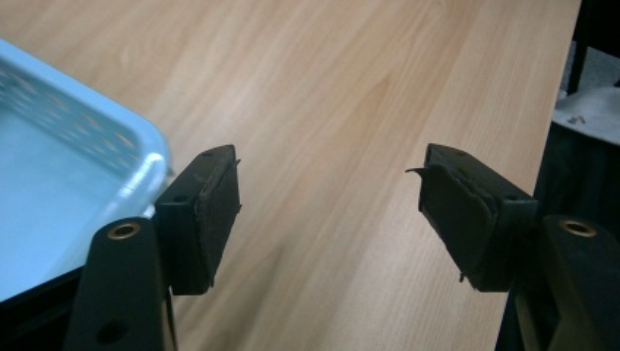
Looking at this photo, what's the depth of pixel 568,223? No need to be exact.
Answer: 0.07 m
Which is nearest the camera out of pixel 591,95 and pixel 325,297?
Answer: pixel 325,297
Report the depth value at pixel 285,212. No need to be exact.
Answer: 0.18 m
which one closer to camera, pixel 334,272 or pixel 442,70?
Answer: pixel 334,272
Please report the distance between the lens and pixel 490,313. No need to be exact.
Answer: 0.17 m
